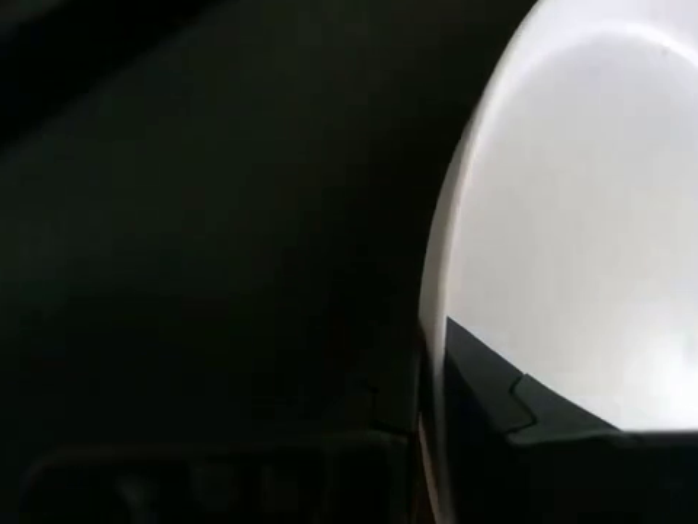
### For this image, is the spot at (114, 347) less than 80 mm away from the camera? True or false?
false

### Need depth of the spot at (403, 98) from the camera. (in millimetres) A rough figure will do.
168 mm

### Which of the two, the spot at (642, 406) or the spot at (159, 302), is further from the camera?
the spot at (642, 406)

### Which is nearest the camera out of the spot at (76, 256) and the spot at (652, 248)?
the spot at (76, 256)

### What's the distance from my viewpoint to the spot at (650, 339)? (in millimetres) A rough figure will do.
157 mm

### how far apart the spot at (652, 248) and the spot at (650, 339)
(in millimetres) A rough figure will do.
32 mm

